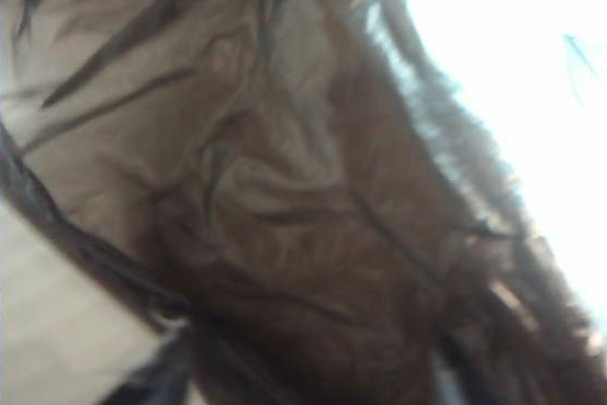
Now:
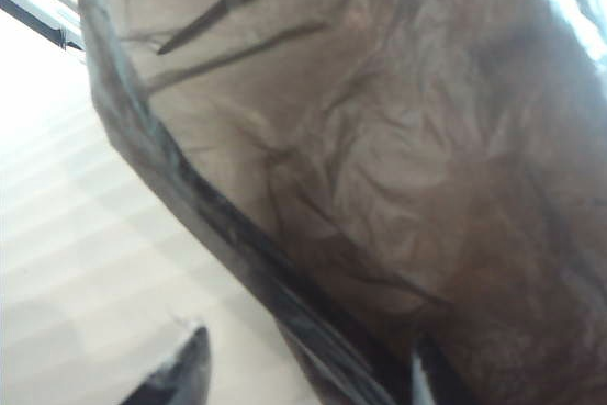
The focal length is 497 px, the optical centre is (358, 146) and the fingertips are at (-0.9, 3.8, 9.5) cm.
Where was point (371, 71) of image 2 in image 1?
[240, 110]
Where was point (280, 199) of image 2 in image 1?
[165, 233]
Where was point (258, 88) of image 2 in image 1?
[136, 133]
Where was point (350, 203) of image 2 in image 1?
[225, 230]
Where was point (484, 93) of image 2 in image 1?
[329, 127]
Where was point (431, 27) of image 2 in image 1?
[284, 69]
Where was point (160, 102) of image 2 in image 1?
[40, 157]
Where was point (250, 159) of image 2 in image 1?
[137, 199]
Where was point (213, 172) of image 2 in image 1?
[101, 215]
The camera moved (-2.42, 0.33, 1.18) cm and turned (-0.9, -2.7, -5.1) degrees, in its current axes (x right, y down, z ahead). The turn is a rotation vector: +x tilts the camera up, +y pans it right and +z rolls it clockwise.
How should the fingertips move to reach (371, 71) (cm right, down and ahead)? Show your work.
In image 1: (240, 110)
Lens distortion: small
Without the rotation = (240, 110) rotated by (0.9, 2.7, 5.1) degrees = (268, 93)
Parallax in x = 268 - 371 = -103 px
Pixels from centre = 268 - 358 = -90 px
Depth = (focal length * move right - pixels from centre * move ahead) / parallax = (497 * (-2.42) - (-90) * 1.18) / (-103) = (-1202.74 - (-106.2)) / (-103) = -1096.54 / (-103) = 10.6 cm
Right of the camera = (x - centre x) * depth / focal length = (371 - 358) * 10.6 / 497 = 0.3 cm
Down from the camera = (y - centre y) * depth / focal length = (71 - 146) * 10.6 / 497 = -1.6 cm
From the fingertips = (right, down, depth) - fingertips = (0.3, -1.6, 10.6) - (-0.9, 3.8, 9.5) = (1.2, -5.4, 1.1) cm
Between the fingers? no
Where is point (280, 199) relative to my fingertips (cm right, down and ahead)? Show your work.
In image 1: (165, 233)
Lens distortion: small
Without the rotation = (165, 233) rotated by (0.9, 2.7, 5.1) degrees = (185, 207)
Parallax in x = 185 - 280 = -95 px
Pixels from centre = 185 - 358 = -173 px
Depth = (focal length * move right - pixels from centre * move ahead) / parallax = (497 * (-2.42) - (-173) * 1.18) / (-95) = (-1202.74 - (-204.14)) / (-95) = -998.6 / (-95) = 10.5 cm
Right of the camera = (x - centre x) * depth / focal length = (280 - 358) * 10.5 / 497 = -1.6 cm
Down from the camera = (y - centre y) * depth / focal length = (199 - 146) * 10.5 / 497 = 1.1 cm
From the fingertips = (right, down, depth) - fingertips = (-1.6, 1.1, 10.5) - (-0.9, 3.8, 9.5) = (-0.7, -2.7, 1.0) cm
Between the fingers? no
